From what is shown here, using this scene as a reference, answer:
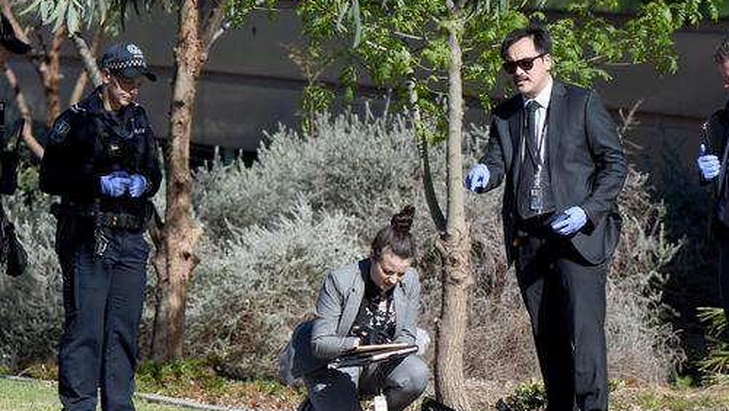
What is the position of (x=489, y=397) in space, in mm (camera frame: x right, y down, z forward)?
(805, 1238, 24777)

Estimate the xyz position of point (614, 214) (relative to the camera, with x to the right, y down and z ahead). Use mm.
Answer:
(1168, 44, 17924)

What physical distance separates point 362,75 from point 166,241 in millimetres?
9425

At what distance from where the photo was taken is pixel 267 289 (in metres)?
28.0

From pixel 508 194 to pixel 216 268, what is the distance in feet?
35.6

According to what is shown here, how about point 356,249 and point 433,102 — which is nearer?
point 433,102

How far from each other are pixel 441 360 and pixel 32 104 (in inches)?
1084

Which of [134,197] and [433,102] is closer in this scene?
[134,197]

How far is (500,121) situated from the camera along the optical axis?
18254 mm

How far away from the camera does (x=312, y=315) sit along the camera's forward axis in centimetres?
2778

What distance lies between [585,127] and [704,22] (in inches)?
588

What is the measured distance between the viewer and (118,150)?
687 inches

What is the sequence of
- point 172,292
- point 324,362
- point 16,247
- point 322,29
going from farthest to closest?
point 172,292, point 322,29, point 324,362, point 16,247

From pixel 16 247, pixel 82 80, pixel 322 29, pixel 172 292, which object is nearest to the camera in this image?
pixel 16 247

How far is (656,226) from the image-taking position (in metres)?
29.3

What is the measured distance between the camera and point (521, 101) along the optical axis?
18.3 m

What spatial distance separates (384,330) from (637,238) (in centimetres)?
989

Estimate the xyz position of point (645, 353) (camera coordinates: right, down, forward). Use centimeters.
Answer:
(199, 105, 2726)

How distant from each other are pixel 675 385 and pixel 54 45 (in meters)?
10.9

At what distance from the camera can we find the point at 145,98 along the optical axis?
46221 millimetres

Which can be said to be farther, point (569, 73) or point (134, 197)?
point (569, 73)

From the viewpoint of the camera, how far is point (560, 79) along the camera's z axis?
2318 centimetres

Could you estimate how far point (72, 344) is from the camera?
17.6 m
